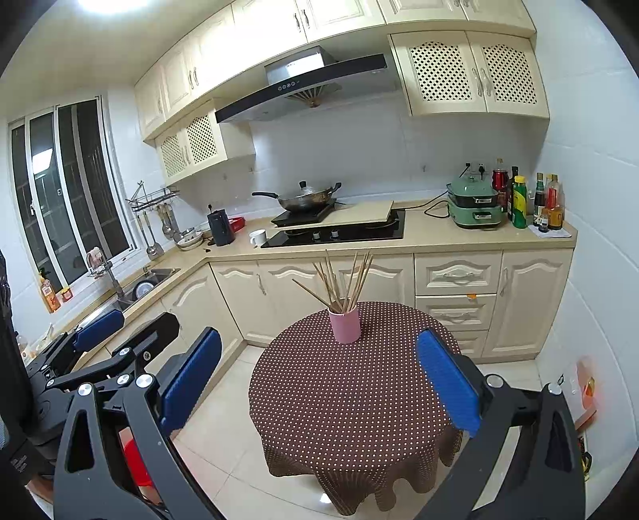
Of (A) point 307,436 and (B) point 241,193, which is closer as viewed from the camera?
(A) point 307,436

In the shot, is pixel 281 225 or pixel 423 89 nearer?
pixel 423 89

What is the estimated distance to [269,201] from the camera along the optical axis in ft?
5.760

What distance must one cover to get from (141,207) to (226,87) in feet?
3.444

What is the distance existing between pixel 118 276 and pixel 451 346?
6.278 ft

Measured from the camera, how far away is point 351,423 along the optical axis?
0.434 m

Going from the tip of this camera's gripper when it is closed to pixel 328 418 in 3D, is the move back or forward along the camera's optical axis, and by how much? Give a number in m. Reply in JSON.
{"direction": "forward", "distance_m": 0.328}

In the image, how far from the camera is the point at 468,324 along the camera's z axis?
1.007 m

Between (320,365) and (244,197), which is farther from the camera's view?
(244,197)

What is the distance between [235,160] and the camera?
1.684 m

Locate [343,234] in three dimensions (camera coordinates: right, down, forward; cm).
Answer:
(11.9, -12.9, 119.8)

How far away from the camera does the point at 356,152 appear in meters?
1.379

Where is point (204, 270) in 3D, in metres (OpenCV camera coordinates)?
(-0.707, 0.059, 1.403)

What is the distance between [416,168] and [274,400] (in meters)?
1.351

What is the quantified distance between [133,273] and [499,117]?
258.5cm

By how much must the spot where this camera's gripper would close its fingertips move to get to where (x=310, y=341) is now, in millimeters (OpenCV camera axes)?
(-26, 201, 579)

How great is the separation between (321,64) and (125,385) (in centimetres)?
127.3

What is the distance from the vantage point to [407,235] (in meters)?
1.039

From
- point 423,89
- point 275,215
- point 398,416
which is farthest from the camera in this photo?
point 275,215

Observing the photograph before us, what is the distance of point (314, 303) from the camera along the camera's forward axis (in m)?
1.284

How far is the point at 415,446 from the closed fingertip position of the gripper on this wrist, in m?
0.427

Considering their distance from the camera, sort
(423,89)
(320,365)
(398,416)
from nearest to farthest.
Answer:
(398,416) < (320,365) < (423,89)

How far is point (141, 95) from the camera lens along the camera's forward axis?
1196 mm

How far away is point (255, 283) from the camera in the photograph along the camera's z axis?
1.371 meters

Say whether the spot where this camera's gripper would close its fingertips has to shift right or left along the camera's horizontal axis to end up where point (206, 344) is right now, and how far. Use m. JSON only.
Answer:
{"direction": "left", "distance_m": 0.050}

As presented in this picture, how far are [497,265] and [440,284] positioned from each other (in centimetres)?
27.5

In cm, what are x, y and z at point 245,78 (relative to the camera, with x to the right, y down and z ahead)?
(-40.6, -100.0, 103.5)
